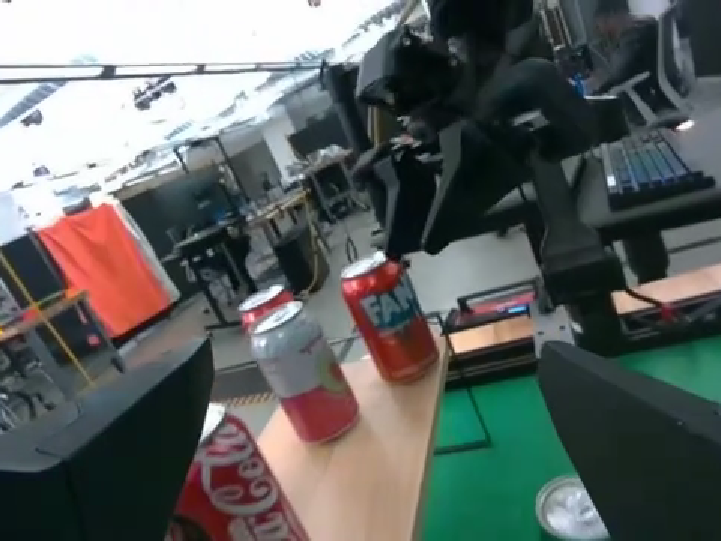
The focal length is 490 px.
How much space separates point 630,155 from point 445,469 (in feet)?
2.786

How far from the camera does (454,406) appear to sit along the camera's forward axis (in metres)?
0.669

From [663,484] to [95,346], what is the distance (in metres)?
4.723

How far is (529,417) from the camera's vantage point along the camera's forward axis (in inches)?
23.37

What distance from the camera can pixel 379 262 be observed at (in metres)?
0.472

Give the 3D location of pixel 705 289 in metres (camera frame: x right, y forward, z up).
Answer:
(0.463, 0.675, -0.025)

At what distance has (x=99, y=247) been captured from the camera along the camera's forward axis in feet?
15.925

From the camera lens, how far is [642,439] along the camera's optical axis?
0.078 metres

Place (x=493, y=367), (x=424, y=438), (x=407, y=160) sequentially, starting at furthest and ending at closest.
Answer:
(x=493, y=367)
(x=424, y=438)
(x=407, y=160)

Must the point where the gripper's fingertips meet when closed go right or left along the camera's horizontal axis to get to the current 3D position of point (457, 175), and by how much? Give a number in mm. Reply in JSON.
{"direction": "right", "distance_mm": 54}

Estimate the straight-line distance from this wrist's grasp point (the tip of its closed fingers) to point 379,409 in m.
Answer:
0.368

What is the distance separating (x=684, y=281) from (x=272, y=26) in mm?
4970

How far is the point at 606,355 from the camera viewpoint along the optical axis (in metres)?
0.641

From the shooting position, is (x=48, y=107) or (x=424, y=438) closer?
(x=424, y=438)

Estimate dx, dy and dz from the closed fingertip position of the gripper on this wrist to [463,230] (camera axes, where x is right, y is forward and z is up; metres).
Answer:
(0.059, 0.194, 0.045)

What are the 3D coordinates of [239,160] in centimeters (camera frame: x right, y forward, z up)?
(-133.7, 530.8, 121.7)

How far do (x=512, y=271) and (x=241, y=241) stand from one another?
243.3 centimetres

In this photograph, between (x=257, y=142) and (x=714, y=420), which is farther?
(x=257, y=142)

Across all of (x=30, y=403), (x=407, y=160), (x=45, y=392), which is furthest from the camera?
(x=45, y=392)

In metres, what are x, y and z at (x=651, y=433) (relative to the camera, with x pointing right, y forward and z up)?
(0.045, 0.077, -0.025)

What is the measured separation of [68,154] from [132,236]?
3.381 ft

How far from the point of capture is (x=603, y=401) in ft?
0.286

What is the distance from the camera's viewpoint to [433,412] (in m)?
0.424

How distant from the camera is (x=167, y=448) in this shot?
0.082 m

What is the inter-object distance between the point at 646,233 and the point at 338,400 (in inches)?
27.51

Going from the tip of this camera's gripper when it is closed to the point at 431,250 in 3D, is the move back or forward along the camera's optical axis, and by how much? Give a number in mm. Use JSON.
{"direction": "forward", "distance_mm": 190}
